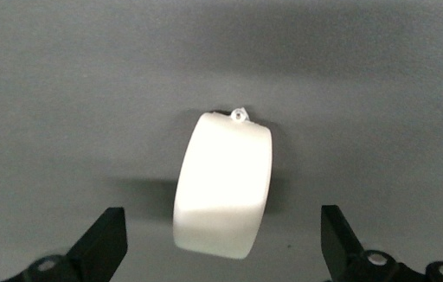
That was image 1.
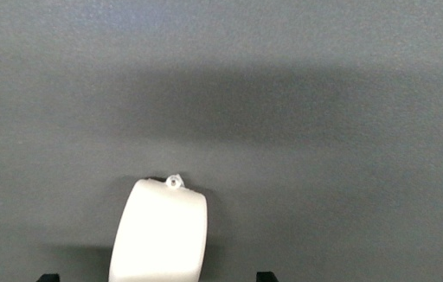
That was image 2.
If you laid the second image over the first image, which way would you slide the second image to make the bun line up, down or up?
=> up
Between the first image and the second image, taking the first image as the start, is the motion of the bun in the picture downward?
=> yes
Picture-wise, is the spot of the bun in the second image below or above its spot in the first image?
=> below
